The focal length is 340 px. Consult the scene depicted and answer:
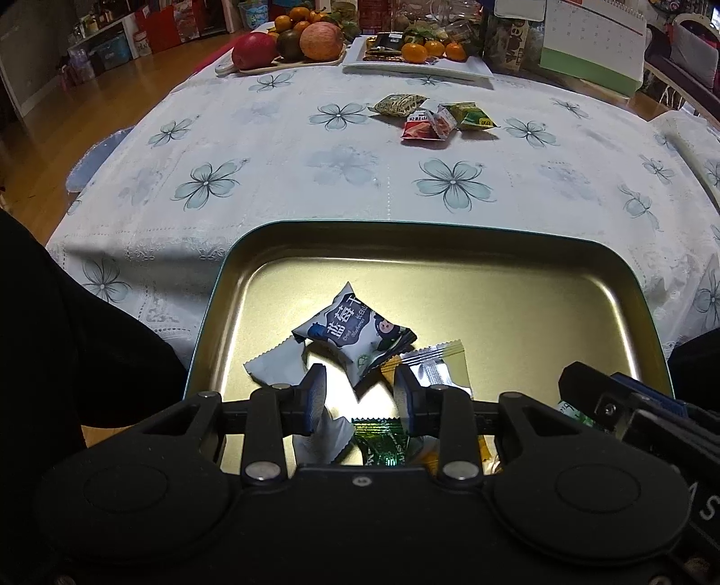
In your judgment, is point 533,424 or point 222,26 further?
point 222,26

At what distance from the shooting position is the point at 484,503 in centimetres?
5.1

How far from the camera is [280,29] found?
0.55m

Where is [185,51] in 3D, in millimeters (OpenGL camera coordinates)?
(-1310, 1780, -1724)

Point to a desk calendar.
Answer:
(593, 40)

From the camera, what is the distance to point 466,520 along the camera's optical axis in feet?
0.15

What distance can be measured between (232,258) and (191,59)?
221.8 centimetres

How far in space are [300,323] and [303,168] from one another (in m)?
0.18

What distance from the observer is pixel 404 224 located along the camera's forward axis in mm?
227

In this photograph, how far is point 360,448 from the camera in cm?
17.4

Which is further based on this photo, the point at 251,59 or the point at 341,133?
the point at 251,59

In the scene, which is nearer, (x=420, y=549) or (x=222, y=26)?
(x=420, y=549)

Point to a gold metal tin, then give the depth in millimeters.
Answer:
(495,251), 237 millimeters

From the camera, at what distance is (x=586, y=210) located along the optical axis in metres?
0.29

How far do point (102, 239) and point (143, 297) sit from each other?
0.08 metres

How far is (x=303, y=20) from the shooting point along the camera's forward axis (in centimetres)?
54.5

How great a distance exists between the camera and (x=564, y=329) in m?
0.21

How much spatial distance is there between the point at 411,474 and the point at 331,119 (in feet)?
1.33

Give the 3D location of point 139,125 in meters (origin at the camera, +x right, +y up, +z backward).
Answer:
(-0.375, 0.281, -0.419)
